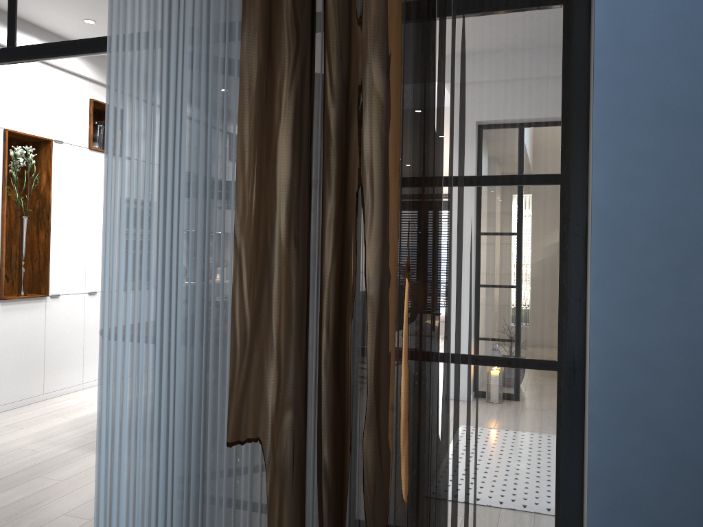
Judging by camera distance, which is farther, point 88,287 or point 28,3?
point 88,287

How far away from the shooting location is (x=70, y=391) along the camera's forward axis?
19.2 ft

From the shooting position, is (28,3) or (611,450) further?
(28,3)

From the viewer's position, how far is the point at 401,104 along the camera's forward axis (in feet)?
5.14

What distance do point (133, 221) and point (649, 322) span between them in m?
1.51

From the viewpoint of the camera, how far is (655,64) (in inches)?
67.4

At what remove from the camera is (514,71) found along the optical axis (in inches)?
67.8

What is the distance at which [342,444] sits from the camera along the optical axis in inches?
59.9

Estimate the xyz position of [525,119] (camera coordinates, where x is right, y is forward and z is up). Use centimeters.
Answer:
(49, 171, 36)

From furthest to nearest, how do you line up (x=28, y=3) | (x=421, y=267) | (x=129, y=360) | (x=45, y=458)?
(x=45, y=458) > (x=28, y=3) > (x=129, y=360) > (x=421, y=267)

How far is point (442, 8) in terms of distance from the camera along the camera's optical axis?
1529 mm

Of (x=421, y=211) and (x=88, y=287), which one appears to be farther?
(x=88, y=287)

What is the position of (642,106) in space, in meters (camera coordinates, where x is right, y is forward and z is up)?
(0.82, 1.72, 0.40)

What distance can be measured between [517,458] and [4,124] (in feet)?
16.6

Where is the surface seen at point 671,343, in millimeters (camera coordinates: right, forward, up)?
(887, 1690, -266)

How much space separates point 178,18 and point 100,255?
195 inches

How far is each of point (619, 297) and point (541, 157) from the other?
0.46 metres

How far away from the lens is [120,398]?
1802 millimetres

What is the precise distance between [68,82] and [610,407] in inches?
224

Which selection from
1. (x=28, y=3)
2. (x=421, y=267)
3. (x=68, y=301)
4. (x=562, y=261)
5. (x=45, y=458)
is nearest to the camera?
(x=421, y=267)

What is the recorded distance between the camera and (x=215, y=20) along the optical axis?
1730 millimetres

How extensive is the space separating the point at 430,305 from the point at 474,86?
2.18ft

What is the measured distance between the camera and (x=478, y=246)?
68.7 inches
